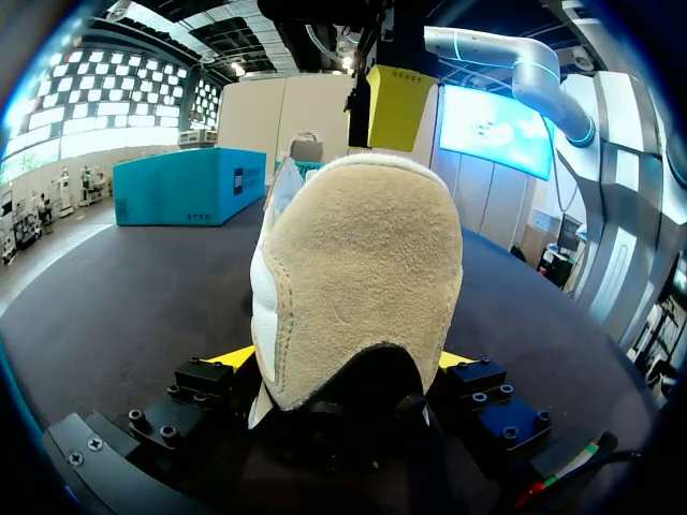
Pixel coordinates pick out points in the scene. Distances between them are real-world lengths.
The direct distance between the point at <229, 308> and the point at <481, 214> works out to 2665 mm.
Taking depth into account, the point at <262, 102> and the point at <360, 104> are 2574 mm apart.
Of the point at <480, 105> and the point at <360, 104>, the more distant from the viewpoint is the point at <480, 105>.
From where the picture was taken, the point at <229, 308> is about 174 mm away.
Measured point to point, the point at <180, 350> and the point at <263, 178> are 619 mm apart.
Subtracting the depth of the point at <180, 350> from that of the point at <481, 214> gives 2047 mm.
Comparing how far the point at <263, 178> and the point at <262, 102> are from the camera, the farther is the point at <262, 102>.
